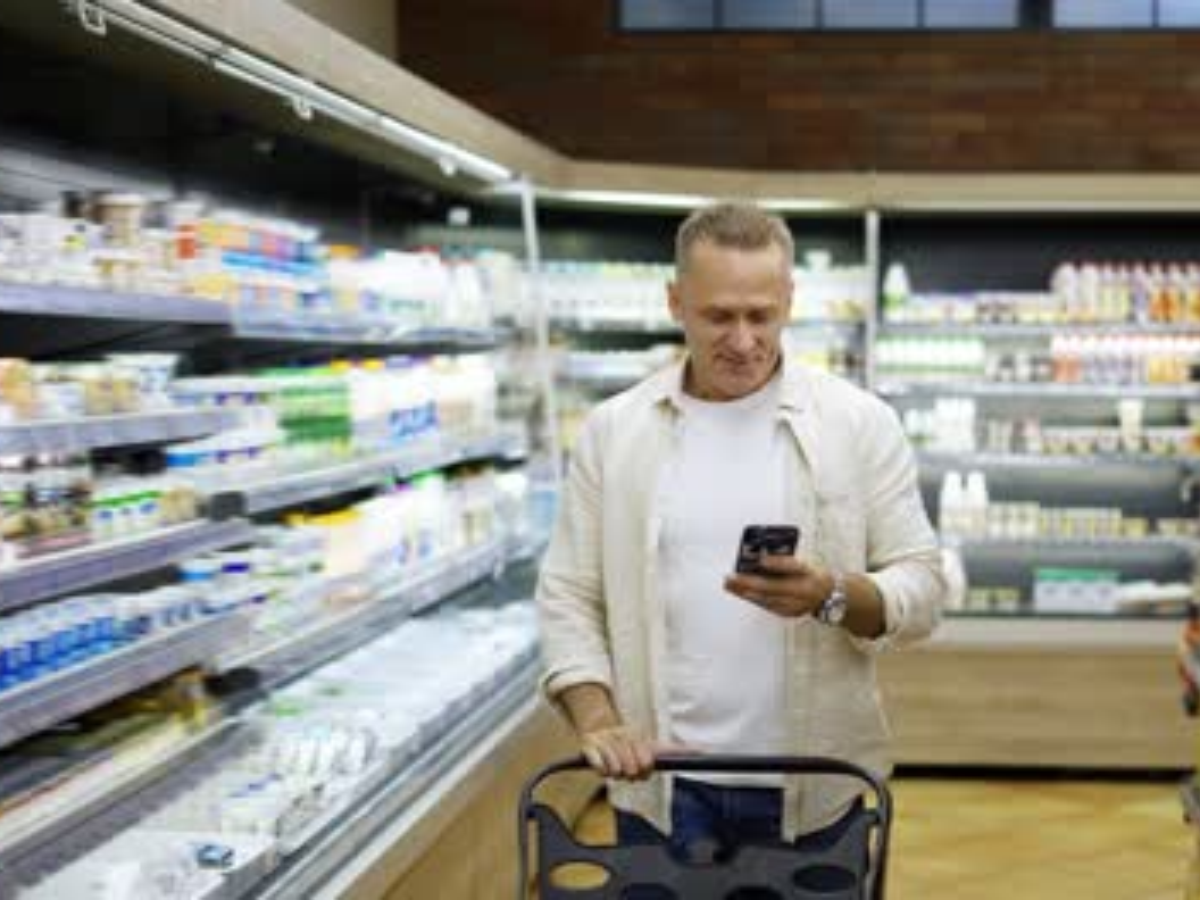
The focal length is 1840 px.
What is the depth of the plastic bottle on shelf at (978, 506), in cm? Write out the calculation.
Opposite edges: (978, 470), (978, 535)
Actual size ≈ 28.0 cm
Size in the image = 535 - 470 = 65 px
Distance from the camera = focal length · actual size / size in the image = 1840 · 28.0 / 65 = 792.6 cm
